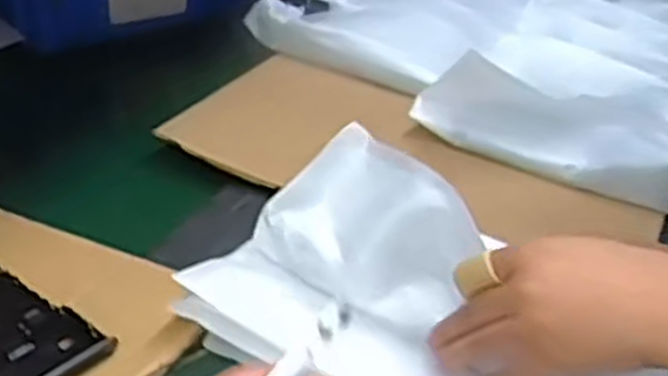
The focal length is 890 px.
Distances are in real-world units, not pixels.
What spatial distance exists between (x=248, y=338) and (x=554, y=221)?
367mm

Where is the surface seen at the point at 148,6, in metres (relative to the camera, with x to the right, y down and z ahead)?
(-0.209, -0.206, 0.986)

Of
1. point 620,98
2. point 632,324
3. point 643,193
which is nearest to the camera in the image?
point 632,324

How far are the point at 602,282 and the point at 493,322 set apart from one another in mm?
63

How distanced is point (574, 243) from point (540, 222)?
0.33m

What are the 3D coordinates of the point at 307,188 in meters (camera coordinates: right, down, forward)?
(-0.018, 0.000, 0.591)

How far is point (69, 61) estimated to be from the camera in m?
0.94

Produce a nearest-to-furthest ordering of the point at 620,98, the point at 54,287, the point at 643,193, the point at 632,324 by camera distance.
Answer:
the point at 632,324 → the point at 54,287 → the point at 643,193 → the point at 620,98

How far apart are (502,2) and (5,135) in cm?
60.3

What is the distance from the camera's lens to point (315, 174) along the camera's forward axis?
0.59m

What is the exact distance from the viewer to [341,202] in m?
0.58

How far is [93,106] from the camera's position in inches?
37.80

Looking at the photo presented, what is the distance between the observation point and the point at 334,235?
1.881 ft

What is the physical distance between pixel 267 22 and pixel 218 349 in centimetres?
47.1

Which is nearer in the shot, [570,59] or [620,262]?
[620,262]

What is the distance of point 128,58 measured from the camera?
0.97 m

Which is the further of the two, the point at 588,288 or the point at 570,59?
the point at 570,59

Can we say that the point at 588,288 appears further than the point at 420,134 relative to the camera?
No

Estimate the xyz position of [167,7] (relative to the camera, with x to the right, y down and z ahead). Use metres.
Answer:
(-0.190, -0.208, 1.004)

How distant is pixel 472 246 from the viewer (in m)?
0.54

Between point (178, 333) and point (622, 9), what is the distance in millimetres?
745

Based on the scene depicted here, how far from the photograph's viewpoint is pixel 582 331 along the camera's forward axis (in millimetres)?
464

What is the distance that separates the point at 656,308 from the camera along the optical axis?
1.455 ft
